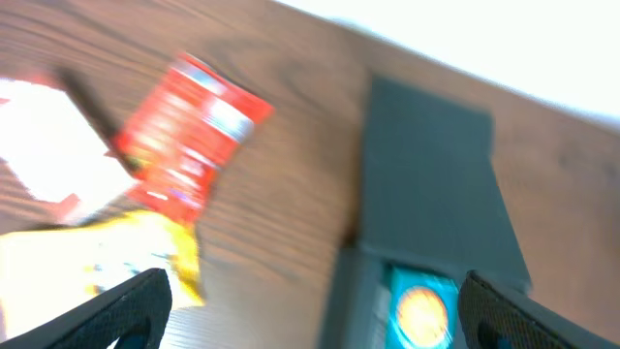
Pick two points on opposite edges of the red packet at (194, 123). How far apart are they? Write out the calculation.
Physical span ≈ 16.1 cm
Opposite edges: (140, 200), (225, 80)
Apparent span = sqrt((225 - 140)^2 + (200 - 80)^2) = 147 px
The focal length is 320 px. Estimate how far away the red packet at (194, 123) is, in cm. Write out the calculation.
Depth = focal length * physical span / apparent span = 320 * 16.1 / 147 = 35.0 cm
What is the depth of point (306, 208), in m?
0.382
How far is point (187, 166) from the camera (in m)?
0.333
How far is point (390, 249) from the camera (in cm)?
31.0
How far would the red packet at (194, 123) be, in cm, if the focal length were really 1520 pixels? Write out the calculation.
Depth = focal length * physical span / apparent span = 1520 * 16.1 / 147 = 166.5 cm
